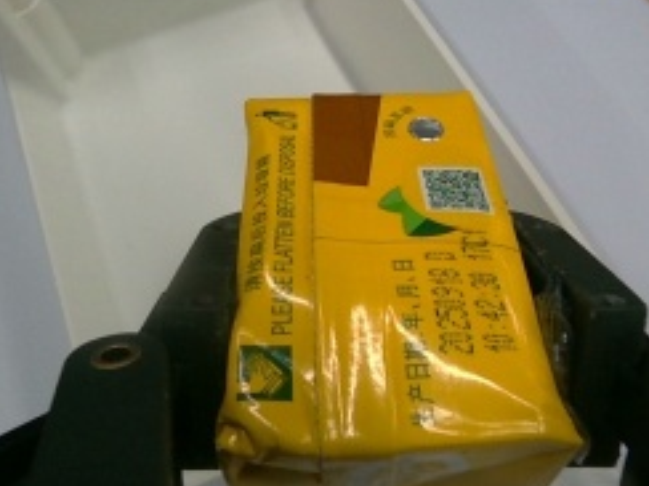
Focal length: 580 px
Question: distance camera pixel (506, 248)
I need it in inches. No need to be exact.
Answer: Looks like 3 in.

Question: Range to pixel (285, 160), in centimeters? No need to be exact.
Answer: About 9 cm.

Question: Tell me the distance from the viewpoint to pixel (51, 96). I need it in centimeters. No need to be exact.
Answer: I'd say 35 cm.

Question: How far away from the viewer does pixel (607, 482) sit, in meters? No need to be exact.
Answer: I'd estimate 0.24 m.

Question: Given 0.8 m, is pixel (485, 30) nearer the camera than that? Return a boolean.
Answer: True

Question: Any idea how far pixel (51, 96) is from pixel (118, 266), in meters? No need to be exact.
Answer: approx 0.12 m

